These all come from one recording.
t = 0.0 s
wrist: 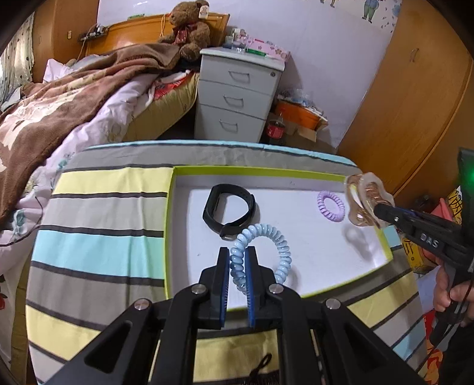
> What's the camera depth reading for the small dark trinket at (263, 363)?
Approx. 4.2 inches
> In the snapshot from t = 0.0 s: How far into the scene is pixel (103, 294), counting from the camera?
Approx. 4.8 inches
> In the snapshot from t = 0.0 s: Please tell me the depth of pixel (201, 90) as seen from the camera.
Approx. 33.3 inches
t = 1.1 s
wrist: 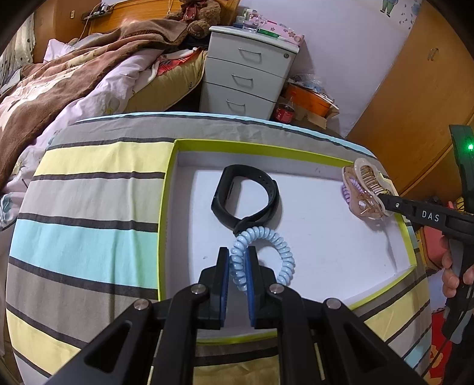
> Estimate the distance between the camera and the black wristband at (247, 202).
Approx. 6.5 inches
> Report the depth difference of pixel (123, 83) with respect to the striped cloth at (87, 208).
Approx. 9.9 inches
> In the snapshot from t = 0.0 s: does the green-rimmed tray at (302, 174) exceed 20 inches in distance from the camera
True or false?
False
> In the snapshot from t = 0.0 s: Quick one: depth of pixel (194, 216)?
Approx. 7.8 inches
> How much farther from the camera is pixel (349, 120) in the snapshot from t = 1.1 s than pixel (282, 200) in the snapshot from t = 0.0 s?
35.3 inches
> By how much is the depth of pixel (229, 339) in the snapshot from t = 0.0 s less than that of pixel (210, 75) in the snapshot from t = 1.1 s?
25.7 inches
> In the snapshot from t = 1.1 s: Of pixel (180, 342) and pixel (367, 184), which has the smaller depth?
Pixel (180, 342)
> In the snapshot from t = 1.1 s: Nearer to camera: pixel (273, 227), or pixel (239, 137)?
Pixel (273, 227)
